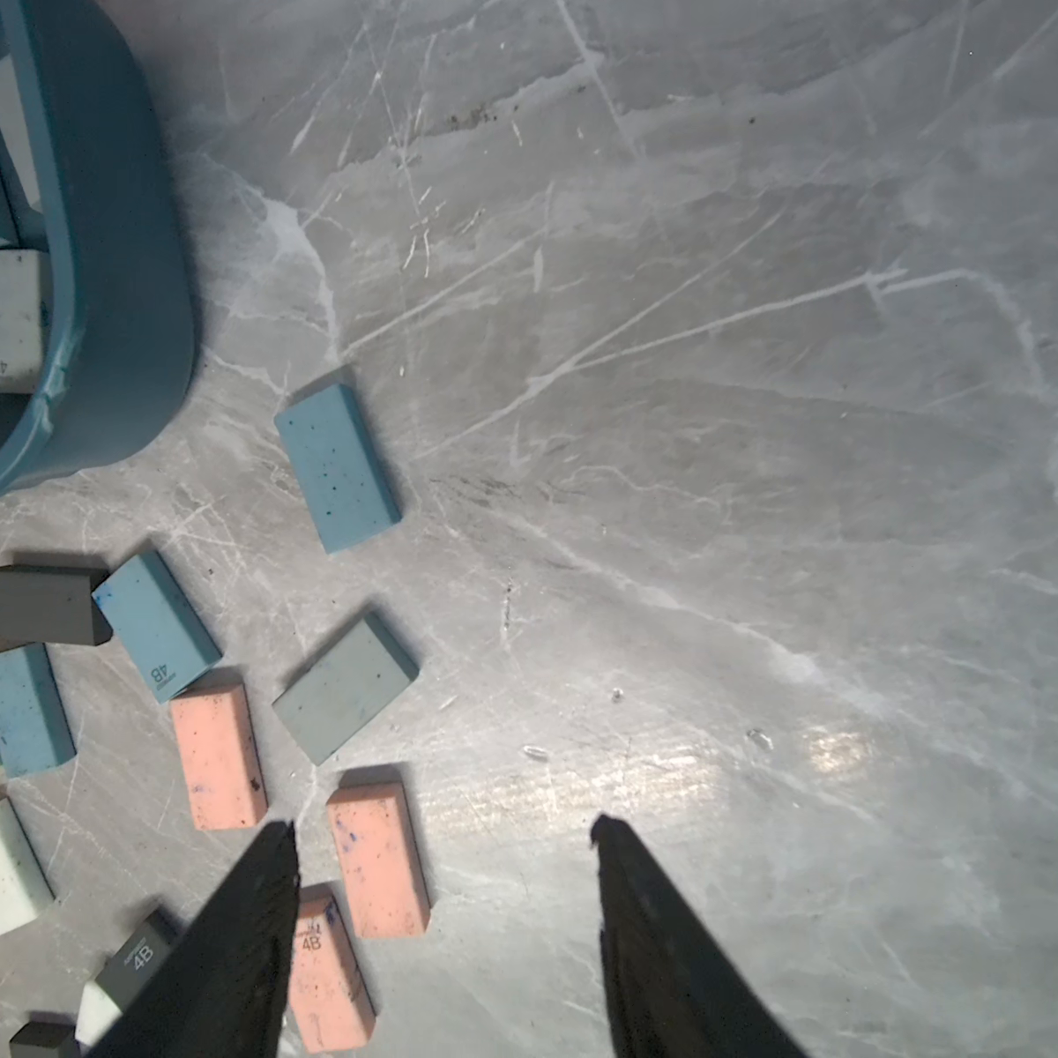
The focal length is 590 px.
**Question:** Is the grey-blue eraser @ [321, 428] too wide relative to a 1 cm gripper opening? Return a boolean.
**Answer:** True

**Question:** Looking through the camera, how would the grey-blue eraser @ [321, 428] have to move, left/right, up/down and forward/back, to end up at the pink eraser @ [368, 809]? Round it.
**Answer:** Right: 1 cm, down: 11 cm and forward: 1 cm.

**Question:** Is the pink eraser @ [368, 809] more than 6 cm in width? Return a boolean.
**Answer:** False

